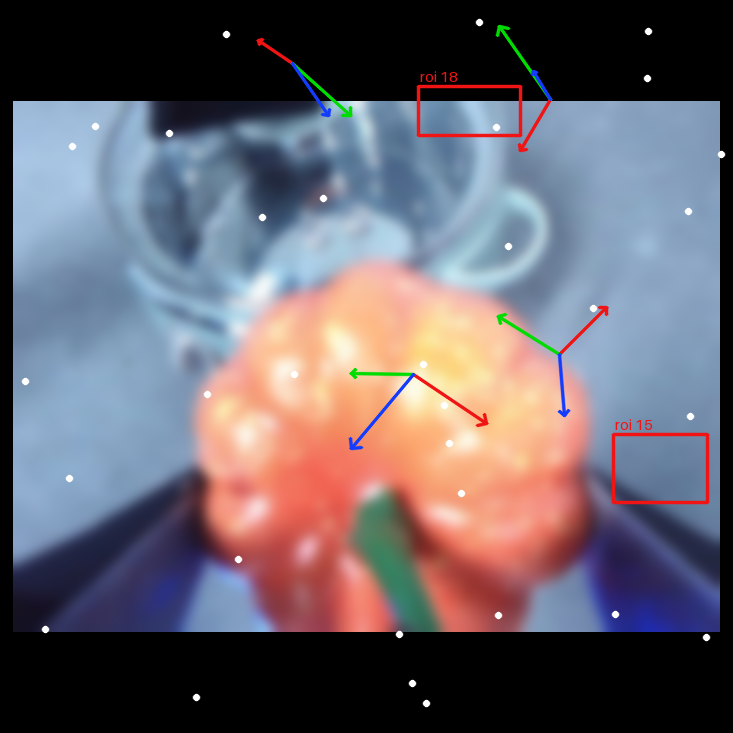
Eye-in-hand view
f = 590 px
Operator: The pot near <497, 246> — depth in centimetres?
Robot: 34.8
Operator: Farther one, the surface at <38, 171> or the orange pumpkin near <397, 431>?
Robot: surface at <38, 171>
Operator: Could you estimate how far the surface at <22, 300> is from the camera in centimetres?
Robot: 50.8
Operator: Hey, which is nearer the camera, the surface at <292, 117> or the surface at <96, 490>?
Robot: surface at <292, 117>
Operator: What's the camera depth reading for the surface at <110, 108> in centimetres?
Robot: 62.1
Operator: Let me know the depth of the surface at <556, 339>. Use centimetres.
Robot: 42.8
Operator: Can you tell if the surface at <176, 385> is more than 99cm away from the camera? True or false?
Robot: false
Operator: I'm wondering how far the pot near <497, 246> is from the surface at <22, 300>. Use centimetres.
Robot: 39.7
